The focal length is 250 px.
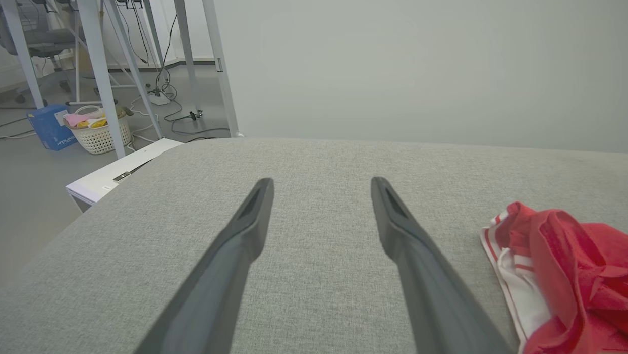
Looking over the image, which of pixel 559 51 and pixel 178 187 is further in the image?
pixel 559 51

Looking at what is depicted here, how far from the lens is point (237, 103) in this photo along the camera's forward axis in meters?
0.69

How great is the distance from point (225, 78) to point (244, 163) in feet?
1.31

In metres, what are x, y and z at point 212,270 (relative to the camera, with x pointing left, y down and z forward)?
(0.026, 0.024, 0.064)

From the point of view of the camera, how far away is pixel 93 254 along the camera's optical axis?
0.811ft

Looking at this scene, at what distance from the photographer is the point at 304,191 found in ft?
1.01

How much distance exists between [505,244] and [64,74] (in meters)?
3.09

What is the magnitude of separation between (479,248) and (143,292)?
0.31 m

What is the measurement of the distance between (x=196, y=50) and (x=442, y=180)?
2817 mm

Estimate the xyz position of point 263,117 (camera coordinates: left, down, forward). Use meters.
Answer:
(0.145, -0.172, 0.705)

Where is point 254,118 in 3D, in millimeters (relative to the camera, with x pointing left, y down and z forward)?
(171, -172, 711)

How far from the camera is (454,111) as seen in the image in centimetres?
59.6

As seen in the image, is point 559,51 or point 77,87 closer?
point 559,51

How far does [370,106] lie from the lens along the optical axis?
627mm

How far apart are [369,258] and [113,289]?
0.759 ft

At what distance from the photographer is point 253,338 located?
0.18 m

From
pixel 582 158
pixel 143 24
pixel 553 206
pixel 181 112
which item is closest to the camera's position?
pixel 553 206

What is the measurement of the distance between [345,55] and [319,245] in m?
0.48

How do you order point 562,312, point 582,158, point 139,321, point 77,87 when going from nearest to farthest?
point 562,312
point 139,321
point 582,158
point 77,87

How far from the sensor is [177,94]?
1.94 meters

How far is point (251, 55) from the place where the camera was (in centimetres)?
60.6

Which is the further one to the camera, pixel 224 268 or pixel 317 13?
pixel 317 13

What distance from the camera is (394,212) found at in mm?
84
